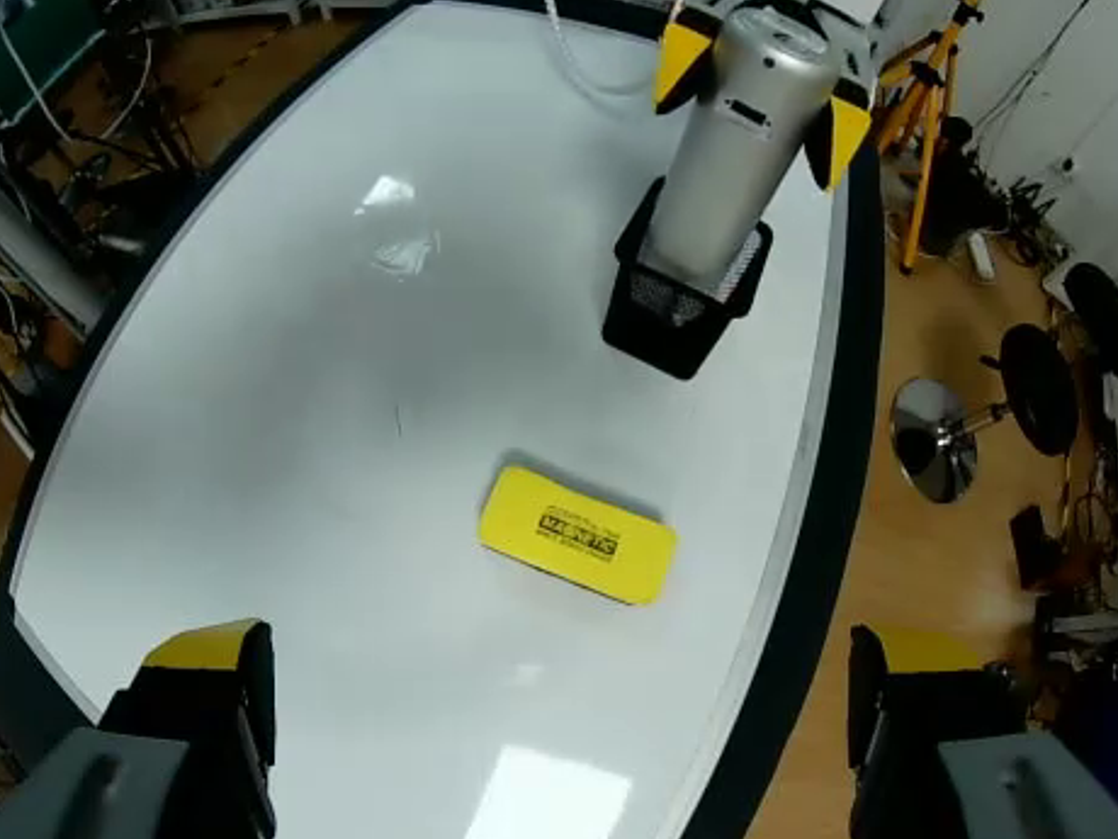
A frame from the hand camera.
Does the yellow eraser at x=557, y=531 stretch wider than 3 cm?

yes

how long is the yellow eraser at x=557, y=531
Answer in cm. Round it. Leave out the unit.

11

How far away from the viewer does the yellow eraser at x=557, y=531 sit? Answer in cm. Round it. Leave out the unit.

28

